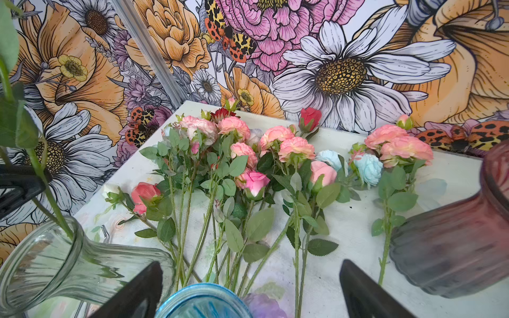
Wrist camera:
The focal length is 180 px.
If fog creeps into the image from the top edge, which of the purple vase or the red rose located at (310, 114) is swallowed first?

the red rose

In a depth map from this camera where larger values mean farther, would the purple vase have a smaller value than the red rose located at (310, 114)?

yes

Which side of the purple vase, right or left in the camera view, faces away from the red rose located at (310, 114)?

right

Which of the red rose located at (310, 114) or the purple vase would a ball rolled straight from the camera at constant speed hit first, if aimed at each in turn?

the purple vase

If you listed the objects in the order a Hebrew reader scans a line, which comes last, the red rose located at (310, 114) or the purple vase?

the red rose

